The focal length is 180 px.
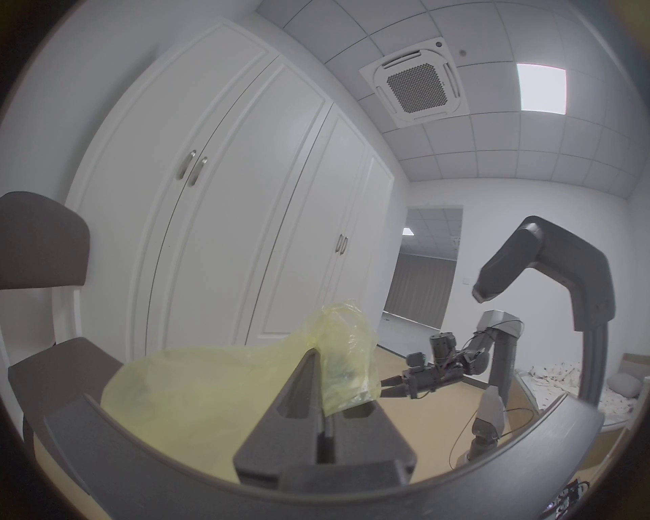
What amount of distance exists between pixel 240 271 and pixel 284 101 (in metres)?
0.779

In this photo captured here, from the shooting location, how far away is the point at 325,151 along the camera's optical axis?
818 millimetres

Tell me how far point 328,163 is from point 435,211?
11.891 ft

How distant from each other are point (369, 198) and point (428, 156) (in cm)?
197.0

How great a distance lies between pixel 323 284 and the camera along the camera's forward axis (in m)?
0.961

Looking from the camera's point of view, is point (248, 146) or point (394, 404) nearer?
point (248, 146)

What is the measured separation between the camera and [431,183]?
2.628 m

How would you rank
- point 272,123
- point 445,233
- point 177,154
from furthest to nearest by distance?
1. point 445,233
2. point 272,123
3. point 177,154

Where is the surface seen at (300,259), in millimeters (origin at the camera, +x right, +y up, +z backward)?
(-112, 7, -829)

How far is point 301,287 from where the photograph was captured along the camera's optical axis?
85.5cm

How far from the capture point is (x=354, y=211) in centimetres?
104.0

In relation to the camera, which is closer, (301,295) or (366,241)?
(301,295)

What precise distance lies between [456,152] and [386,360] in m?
2.987

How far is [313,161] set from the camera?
77.9 centimetres

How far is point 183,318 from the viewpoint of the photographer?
19.83 inches

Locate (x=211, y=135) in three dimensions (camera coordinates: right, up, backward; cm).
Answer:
(-39.7, 43.8, -46.8)

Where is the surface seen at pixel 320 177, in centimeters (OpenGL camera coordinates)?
(-2.1, 41.4, -82.3)

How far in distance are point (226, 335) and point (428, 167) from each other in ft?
10.645

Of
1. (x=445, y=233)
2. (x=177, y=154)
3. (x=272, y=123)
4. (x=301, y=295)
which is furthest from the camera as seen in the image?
(x=445, y=233)

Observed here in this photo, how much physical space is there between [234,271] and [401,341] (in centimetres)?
357.4

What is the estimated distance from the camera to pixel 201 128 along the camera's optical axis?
0.440m

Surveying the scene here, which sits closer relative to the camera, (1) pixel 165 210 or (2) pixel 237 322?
(1) pixel 165 210

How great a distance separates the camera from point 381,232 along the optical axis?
50.10 inches
